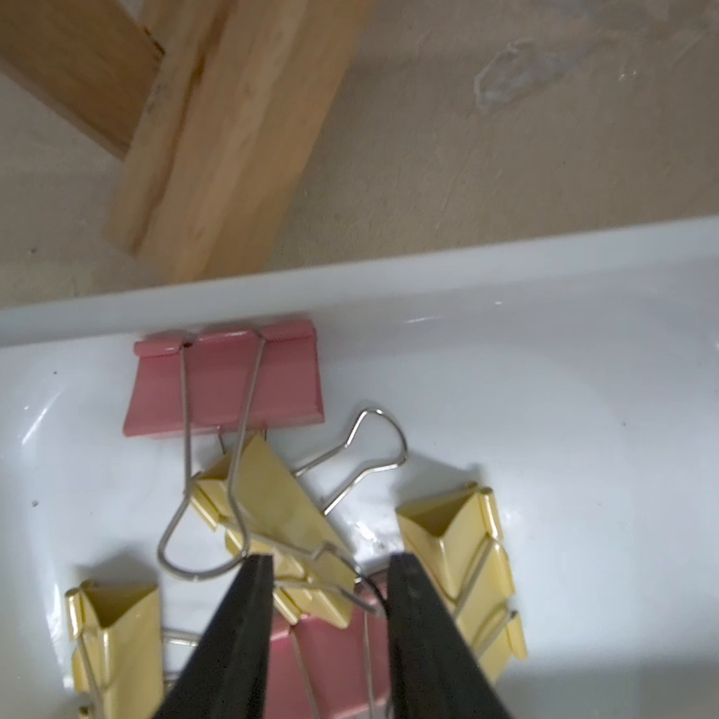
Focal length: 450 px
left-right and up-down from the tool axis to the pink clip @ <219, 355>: left 3.1 cm; up 2.7 cm
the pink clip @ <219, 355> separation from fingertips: 5.8 cm
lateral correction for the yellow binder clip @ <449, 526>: right
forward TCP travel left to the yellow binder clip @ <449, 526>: 2.2 cm
